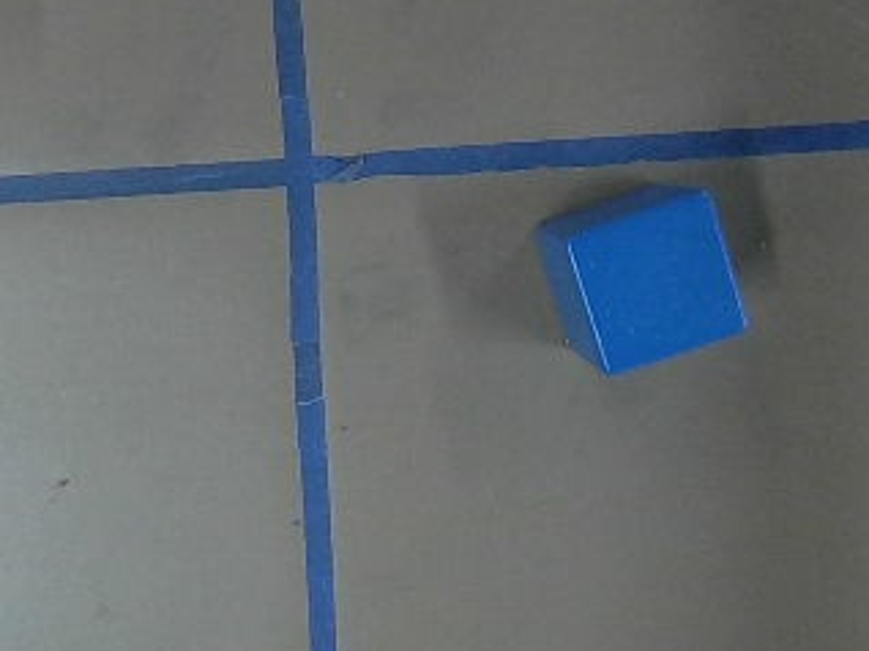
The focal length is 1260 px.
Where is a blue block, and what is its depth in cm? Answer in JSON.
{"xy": [635, 263], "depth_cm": 41.0}
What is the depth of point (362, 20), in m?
0.447
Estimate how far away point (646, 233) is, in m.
0.409
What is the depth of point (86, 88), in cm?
45.0
